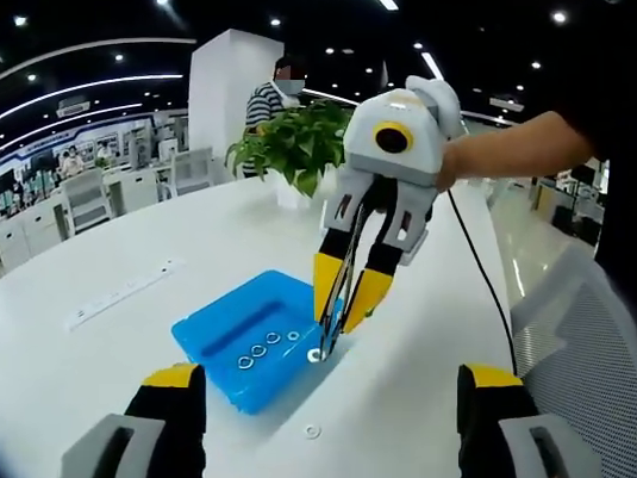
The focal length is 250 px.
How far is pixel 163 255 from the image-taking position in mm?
486

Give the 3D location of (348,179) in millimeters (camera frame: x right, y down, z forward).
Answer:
(25, -50, 206)

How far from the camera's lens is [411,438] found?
0.166 metres

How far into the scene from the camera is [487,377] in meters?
0.075

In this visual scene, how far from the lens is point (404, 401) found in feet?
0.681

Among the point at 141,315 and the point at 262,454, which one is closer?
the point at 262,454

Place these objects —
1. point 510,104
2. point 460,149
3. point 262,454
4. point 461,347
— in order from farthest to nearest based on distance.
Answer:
point 510,104 → point 461,347 → point 460,149 → point 262,454

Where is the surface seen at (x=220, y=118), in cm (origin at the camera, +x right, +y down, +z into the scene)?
(-126.9, -156.7, 281.9)

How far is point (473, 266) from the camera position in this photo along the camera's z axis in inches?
18.51

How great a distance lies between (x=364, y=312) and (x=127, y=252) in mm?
608

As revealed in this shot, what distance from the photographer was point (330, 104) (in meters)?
0.677

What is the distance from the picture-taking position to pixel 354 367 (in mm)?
254

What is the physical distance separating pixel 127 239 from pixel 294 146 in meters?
0.541

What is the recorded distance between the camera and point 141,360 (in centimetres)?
23.0

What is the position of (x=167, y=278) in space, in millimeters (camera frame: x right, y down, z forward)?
(-284, 69, 406)

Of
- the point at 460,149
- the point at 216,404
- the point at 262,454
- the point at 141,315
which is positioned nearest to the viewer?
the point at 262,454

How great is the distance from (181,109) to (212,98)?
2323 millimetres

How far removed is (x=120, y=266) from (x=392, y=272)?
0.560 m

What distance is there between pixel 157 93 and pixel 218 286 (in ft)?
19.217

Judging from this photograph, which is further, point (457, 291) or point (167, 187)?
point (167, 187)

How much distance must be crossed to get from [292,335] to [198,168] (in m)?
2.629

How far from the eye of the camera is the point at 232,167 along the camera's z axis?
686mm

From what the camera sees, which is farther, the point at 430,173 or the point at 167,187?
the point at 167,187
